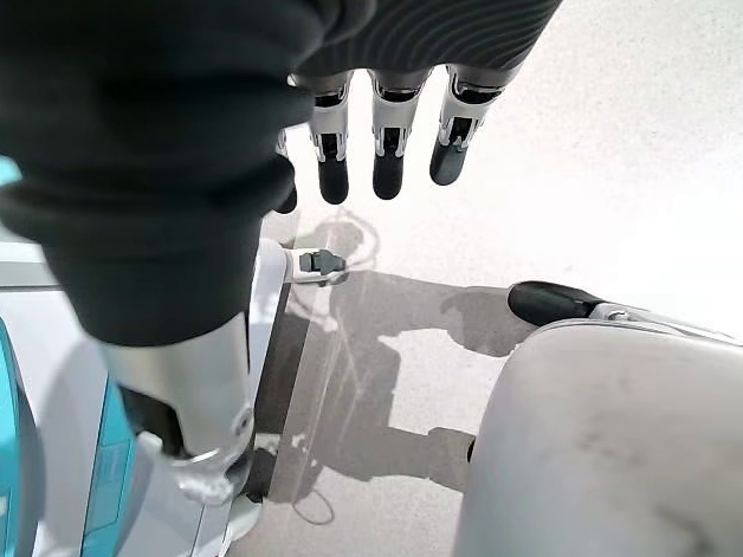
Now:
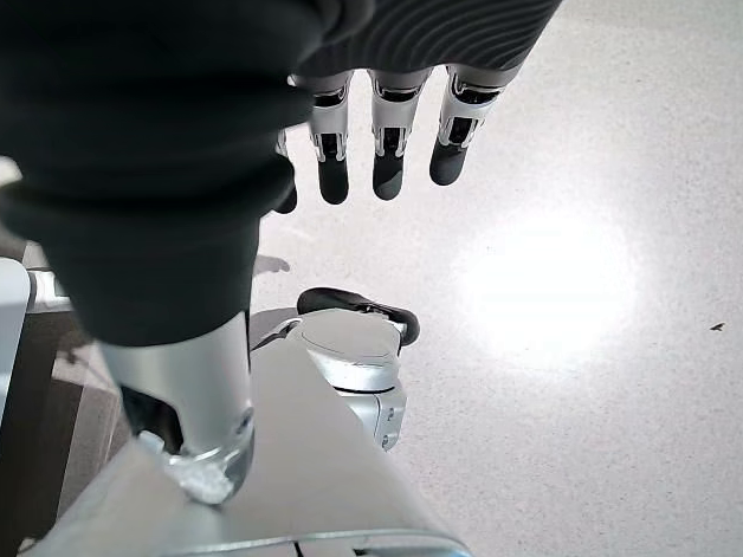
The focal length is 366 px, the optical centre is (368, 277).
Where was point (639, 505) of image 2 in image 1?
out of view
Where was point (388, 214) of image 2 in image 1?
[623, 199]
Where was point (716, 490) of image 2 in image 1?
out of view
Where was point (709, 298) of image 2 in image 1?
out of view
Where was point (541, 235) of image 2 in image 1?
out of view
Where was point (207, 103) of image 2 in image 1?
on the gripper
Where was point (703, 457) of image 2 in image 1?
out of view
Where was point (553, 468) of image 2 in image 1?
out of view
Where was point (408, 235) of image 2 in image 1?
[648, 225]
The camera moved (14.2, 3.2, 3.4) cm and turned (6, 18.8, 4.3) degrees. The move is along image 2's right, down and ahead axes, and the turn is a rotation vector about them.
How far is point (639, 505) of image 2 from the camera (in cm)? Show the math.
Same point in image 1: out of view, so can't triangulate
Depth by eye ≈ 53.0 cm
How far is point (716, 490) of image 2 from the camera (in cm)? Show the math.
Same point in image 1: out of view, so can't triangulate
Depth by eye ≈ 52.2 cm
